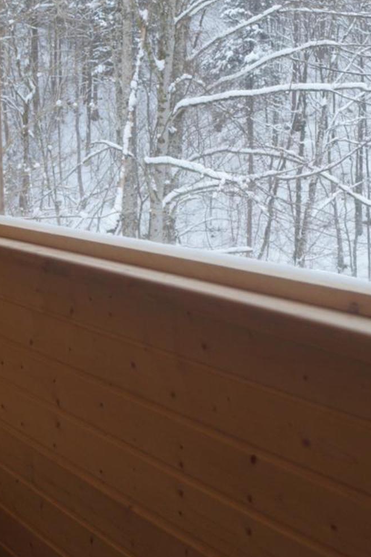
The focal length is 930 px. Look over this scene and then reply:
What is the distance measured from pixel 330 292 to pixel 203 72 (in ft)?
2.63

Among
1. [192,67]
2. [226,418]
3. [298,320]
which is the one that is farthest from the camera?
[192,67]

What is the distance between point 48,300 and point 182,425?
629mm

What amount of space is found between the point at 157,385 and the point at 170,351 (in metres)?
0.09

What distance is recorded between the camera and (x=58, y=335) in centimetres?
230

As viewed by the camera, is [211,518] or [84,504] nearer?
[211,518]

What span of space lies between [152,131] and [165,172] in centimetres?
12

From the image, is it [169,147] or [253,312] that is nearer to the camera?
[253,312]

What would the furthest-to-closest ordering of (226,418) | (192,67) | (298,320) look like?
1. (192,67)
2. (226,418)
3. (298,320)

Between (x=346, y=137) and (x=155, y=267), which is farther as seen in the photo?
(x=155, y=267)

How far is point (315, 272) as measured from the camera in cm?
159

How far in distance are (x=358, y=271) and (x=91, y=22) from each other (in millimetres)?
1270

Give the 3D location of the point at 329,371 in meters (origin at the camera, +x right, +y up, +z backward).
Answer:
(0.22, -0.14, -1.45)

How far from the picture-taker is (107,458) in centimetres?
212

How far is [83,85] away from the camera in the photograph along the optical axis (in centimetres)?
256

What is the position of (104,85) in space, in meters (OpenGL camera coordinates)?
(-0.22, 0.52, -2.47)

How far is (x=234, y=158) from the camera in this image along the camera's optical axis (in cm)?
200

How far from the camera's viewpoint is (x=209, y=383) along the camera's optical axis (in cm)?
175

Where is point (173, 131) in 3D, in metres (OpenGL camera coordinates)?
(-0.03, 0.35, -2.24)

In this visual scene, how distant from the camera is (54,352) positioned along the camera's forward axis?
2.32 metres

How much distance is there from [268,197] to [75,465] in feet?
2.75

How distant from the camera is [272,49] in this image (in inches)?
71.5

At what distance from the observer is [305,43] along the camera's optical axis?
170cm
